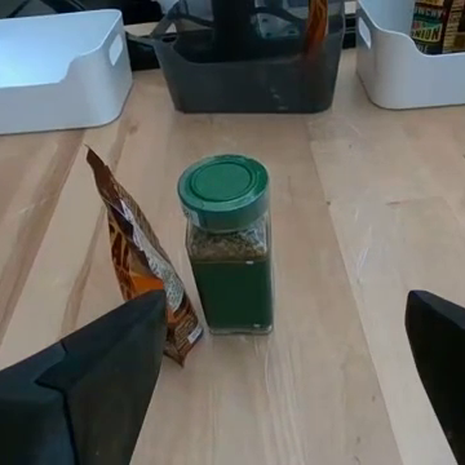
Input: depth of the orange-brown packet
Reply in plain English.
Output: Maybe 18.9 cm.
Input: Wider than 8 cm? I mean the green-lidded spice jar.
Output: no
Input: what depth is the green-lidded spice jar at
Reply in plain English.
Output: Around 20.7 cm.
